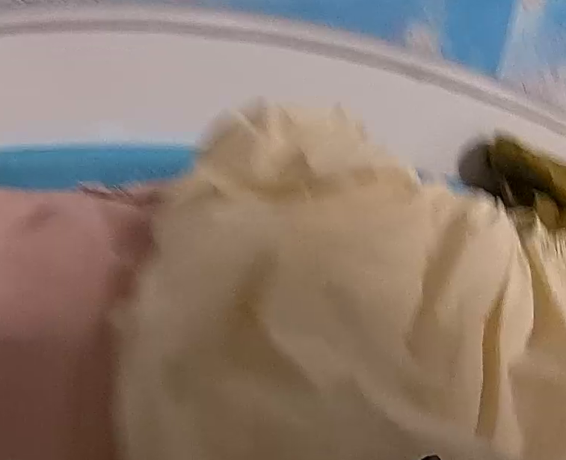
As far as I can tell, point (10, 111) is 11.4 inches from the camera.
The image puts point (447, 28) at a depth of 13.6 inches.
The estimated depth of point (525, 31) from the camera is 14.2 inches.
